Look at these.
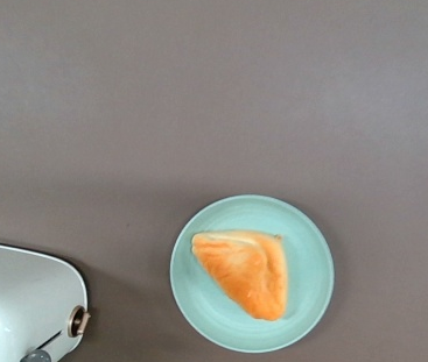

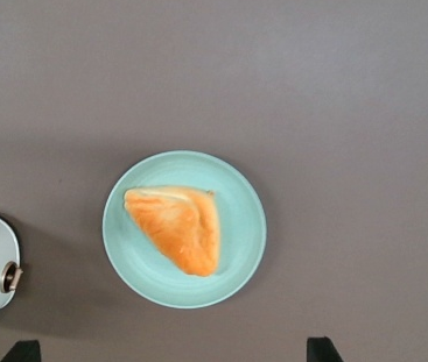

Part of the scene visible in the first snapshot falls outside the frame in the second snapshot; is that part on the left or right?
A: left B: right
A

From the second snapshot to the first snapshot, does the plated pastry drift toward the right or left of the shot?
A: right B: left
A

